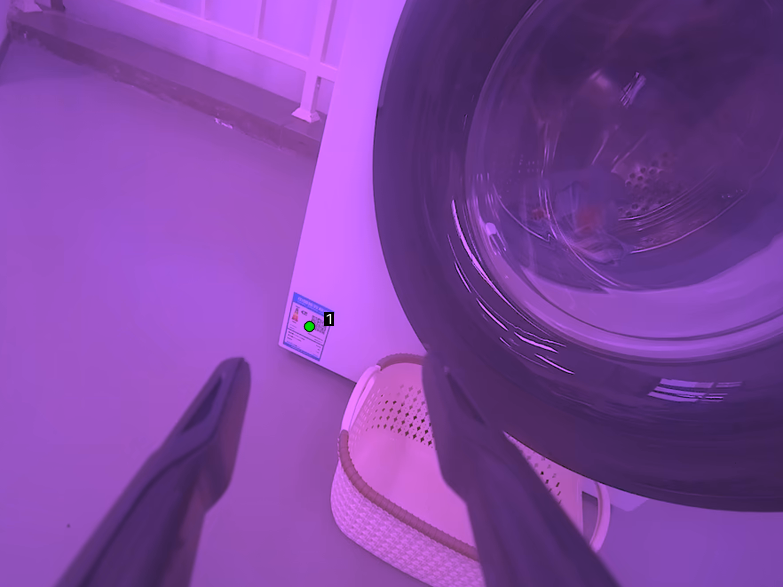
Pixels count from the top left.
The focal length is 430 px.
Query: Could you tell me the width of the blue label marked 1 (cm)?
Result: 6 cm
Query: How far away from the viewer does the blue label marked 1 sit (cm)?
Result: 60 cm
